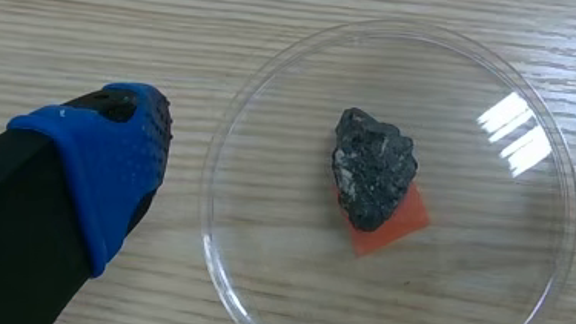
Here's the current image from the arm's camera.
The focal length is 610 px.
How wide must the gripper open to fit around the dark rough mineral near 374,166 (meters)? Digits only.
0.021
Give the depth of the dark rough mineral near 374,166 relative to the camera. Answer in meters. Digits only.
0.151
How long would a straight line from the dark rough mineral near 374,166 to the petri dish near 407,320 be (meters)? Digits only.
0.040
